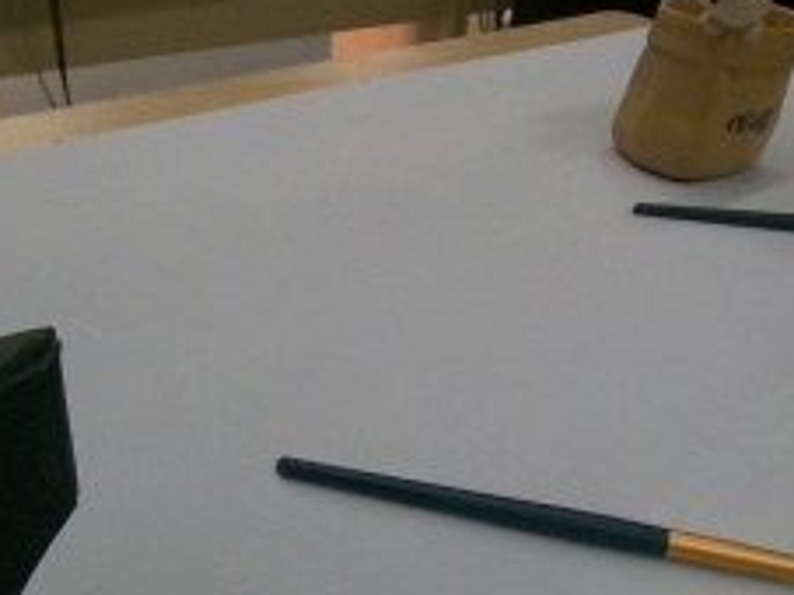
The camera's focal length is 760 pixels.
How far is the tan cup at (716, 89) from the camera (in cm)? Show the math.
True size ≈ 7.3 cm
Opposite edges: (638, 60), (776, 111)
Size in the image = √((776 − 638)² + (111 − 60)²) = 147 px
Distance from the camera = focal length × true size / size in the image = 760 × 7.3 / 147 = 37.7 cm
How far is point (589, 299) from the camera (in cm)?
30.4
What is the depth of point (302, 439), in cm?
23.1
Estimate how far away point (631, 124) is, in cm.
40.1
